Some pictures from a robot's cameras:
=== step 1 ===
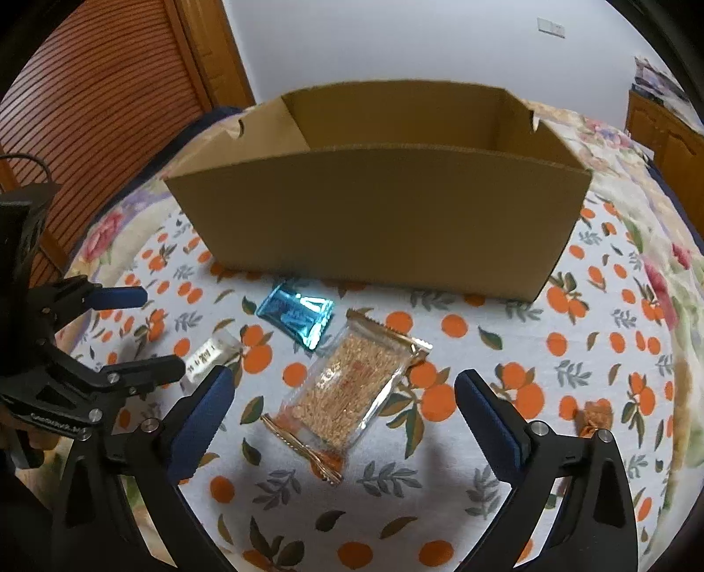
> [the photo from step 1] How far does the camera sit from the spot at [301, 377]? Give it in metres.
approximately 0.189m
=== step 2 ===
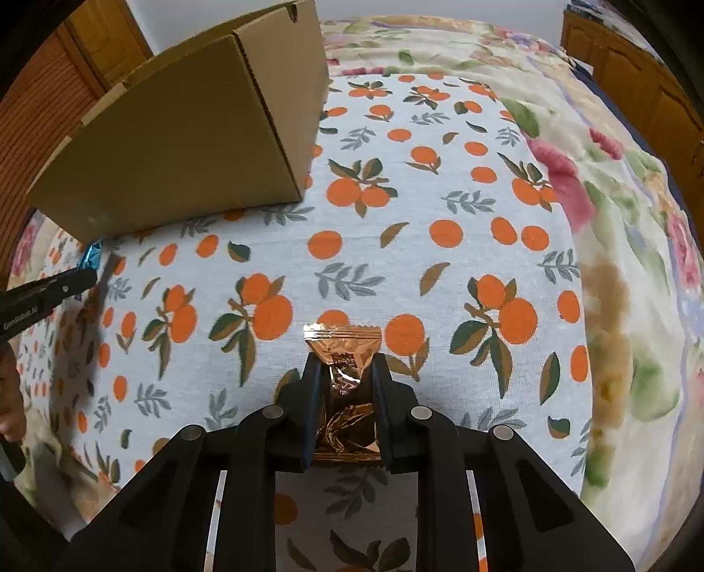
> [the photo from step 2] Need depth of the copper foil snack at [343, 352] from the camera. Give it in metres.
approximately 0.110m
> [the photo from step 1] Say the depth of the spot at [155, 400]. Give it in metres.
approximately 0.191m
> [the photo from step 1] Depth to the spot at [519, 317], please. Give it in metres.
approximately 0.184m
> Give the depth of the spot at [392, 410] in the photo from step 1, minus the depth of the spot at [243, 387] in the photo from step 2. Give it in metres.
0.027m
